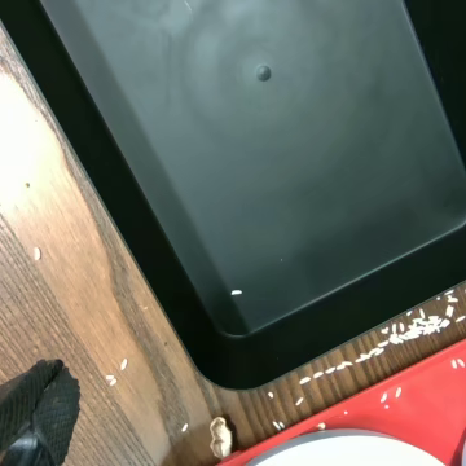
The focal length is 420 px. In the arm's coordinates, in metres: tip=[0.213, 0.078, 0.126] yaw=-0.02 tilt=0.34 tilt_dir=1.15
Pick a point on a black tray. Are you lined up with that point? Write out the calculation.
Black tray: at (295, 136)
Going straight down, the gripper lands at: (240, 260)
Offset right in the image ~ 0.030 m
Offset up in the image ~ 0.067 m
Image right, in the arm's axes = (cos(yaw), sin(yaw)) = (cos(-0.02), sin(-0.02)) = (1.000, -0.020)
Image up, in the arm's axes = (-sin(yaw), cos(yaw)) = (0.020, 1.000)
Move = offset right * image right + offset up * image up = 0.030 * (1.000, -0.020) + 0.067 * (0.020, 1.000) = (0.031, 0.066) m
Target = tip + move = (0.213, 0.078) + (0.031, 0.066) = (0.244, 0.144) m
Distance to move = sqrt(0.031**2 + 0.066**2) = 0.073 m
Lined up (within 0.02 m)? 0.073 >= 0.02, so no
